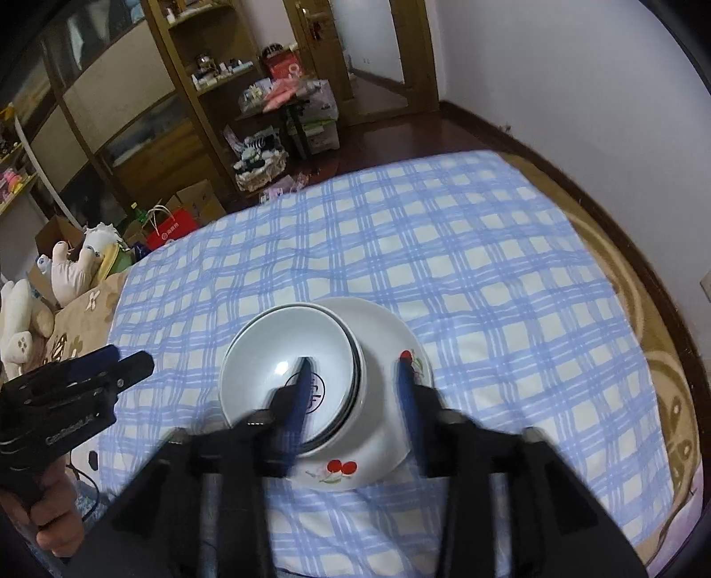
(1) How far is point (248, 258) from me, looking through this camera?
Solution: That's 41.6 centimeters.
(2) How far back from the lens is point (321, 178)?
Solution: 132.5 centimeters from the camera.
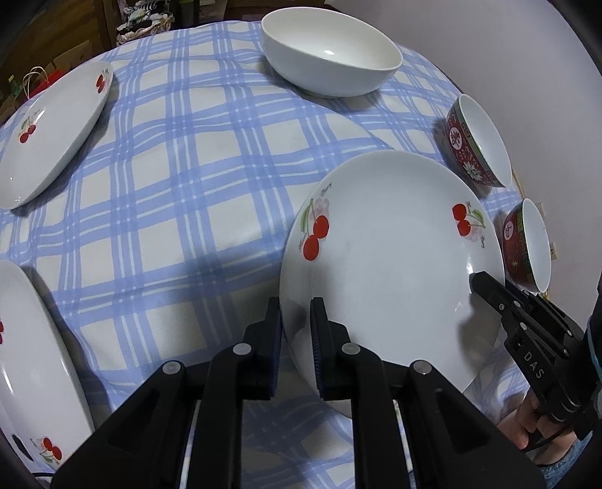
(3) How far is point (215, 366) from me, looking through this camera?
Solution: That's 6.5 centimeters.
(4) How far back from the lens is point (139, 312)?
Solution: 10.1 centimeters from the camera.
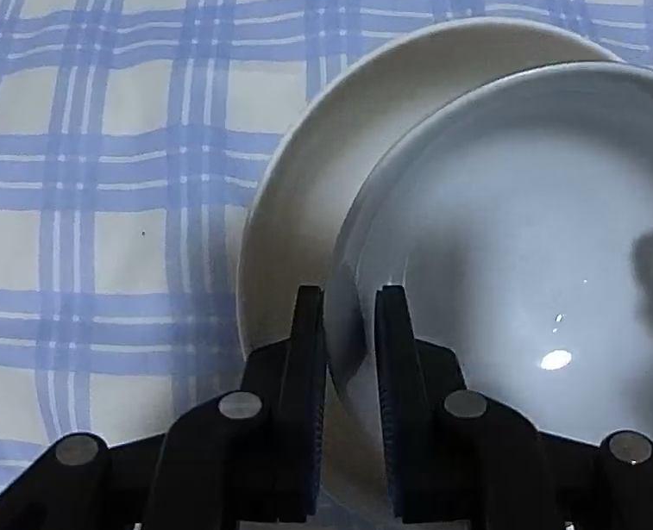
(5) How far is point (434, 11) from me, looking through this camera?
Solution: That's 18.4 centimeters.
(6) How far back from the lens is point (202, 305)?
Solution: 17.3 centimeters from the camera.
